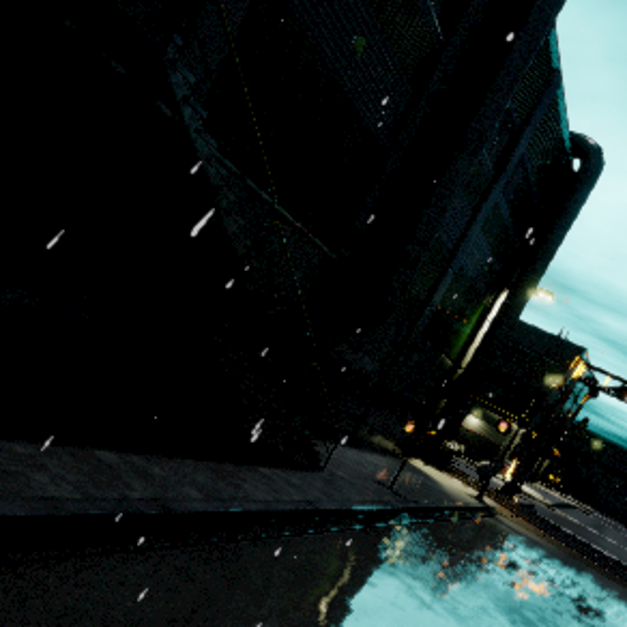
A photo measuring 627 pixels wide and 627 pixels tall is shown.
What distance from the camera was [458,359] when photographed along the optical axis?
3281 centimetres

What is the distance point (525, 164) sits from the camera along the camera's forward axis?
2823 centimetres

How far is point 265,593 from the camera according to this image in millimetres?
8130

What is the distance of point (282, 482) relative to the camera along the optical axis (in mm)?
13556

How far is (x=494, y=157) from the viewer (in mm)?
25703

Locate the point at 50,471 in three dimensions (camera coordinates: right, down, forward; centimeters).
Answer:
(-311, 188, 763)

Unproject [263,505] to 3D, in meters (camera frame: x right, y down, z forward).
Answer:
(-0.86, 3.22, 10.94)

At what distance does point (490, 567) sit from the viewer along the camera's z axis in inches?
701

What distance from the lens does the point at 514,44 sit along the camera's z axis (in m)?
19.8

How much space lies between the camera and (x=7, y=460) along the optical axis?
728 cm

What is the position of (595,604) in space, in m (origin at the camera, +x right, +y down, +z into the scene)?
(8.65, 9.12, 21.01)

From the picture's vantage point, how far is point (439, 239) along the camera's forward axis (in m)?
24.4
